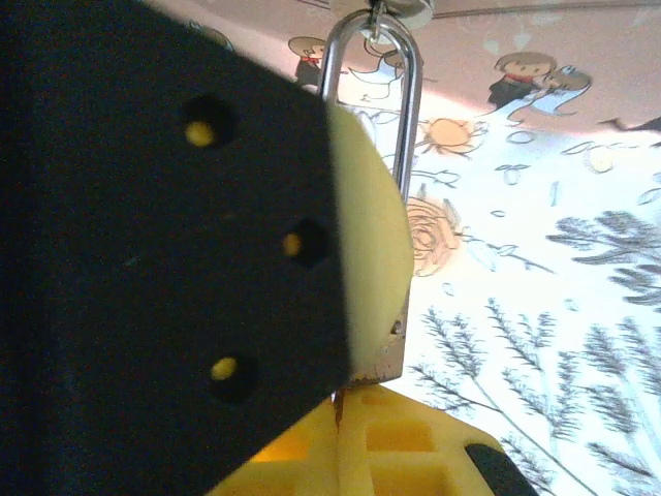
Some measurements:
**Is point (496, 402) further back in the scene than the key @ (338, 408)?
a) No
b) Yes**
b) Yes

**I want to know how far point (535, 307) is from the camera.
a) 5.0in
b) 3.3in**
a) 5.0in

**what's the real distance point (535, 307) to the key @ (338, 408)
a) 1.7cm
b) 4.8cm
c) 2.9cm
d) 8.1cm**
d) 8.1cm

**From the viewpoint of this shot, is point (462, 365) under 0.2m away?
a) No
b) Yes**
b) Yes

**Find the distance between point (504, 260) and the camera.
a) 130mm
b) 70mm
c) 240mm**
a) 130mm

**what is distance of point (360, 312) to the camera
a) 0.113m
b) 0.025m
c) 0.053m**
c) 0.053m

